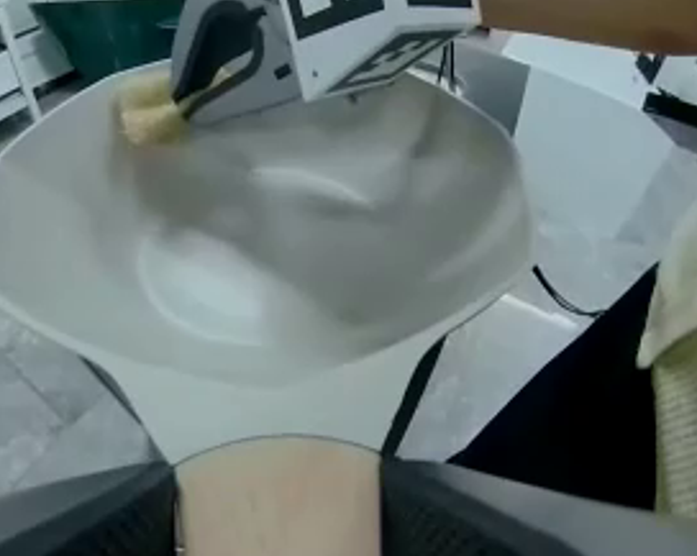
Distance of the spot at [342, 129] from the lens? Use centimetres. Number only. 29.6
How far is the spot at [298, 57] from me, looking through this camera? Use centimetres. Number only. 15.7
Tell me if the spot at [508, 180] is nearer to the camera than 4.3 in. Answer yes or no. No
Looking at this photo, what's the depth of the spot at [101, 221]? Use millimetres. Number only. 226
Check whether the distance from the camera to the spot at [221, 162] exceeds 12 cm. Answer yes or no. Yes
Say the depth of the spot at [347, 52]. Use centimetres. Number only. 14.3
